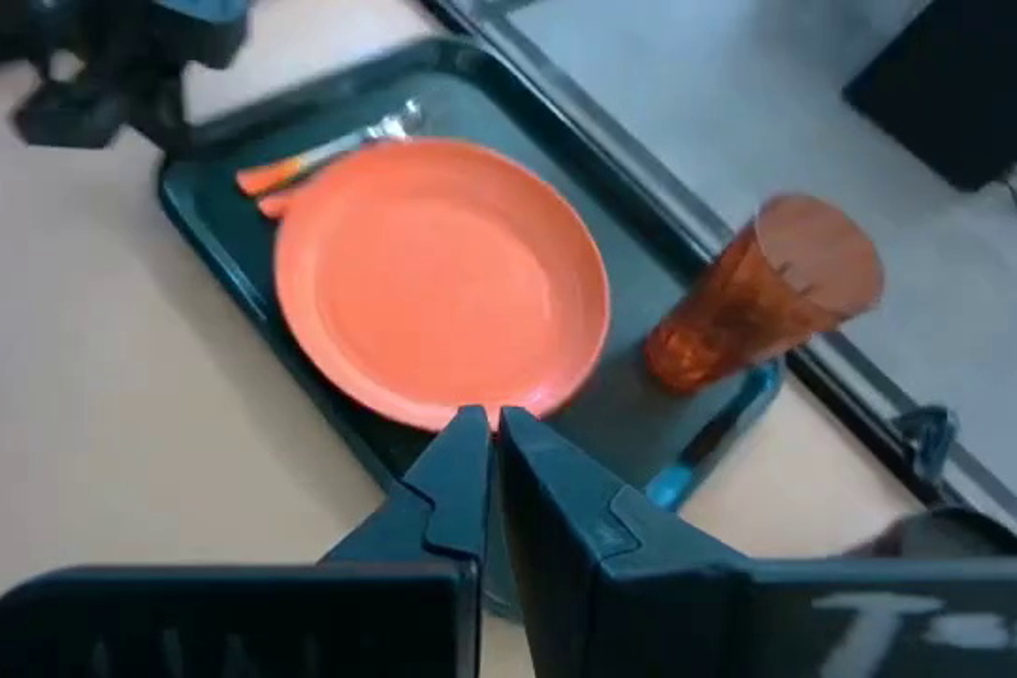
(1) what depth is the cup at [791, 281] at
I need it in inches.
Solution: Around 15.8 in.
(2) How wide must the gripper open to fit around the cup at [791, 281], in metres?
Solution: About 0.081 m, judging by the image.
